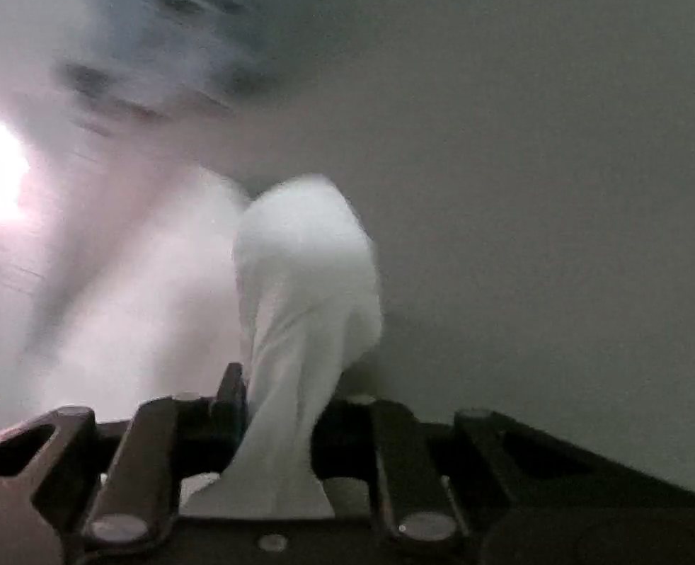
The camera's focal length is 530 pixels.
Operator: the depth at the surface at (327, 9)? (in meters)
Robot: Approx. 0.347 meters
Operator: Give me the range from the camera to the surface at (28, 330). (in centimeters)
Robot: Approx. 57.5 centimeters
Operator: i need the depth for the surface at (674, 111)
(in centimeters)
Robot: Approx. 18.4 centimeters
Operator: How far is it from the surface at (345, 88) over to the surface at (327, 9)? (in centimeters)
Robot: Approx. 8.5 centimeters
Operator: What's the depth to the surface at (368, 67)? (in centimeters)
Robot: Approx. 30.7 centimeters
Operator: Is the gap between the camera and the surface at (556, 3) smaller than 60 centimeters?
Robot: Yes
